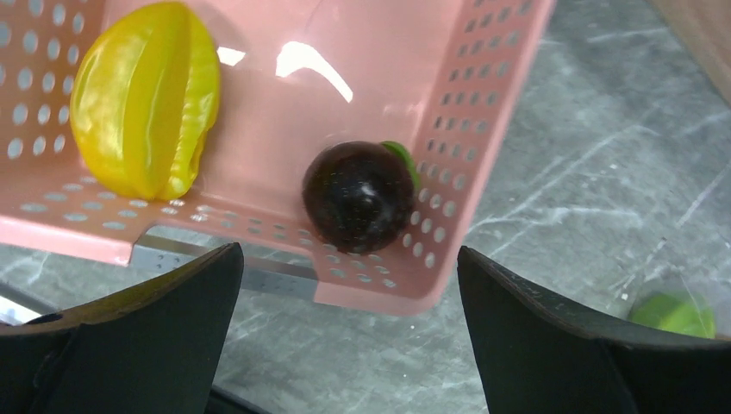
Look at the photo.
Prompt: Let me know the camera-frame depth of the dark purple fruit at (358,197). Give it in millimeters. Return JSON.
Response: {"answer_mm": 192}

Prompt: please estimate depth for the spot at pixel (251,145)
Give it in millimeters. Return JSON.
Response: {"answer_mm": 228}

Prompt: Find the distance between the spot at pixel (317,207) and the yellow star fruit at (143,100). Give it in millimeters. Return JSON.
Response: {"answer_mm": 93}

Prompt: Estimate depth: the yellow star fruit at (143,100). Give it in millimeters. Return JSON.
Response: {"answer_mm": 161}

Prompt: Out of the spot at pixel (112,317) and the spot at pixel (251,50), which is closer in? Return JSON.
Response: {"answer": "spot at pixel (112,317)"}

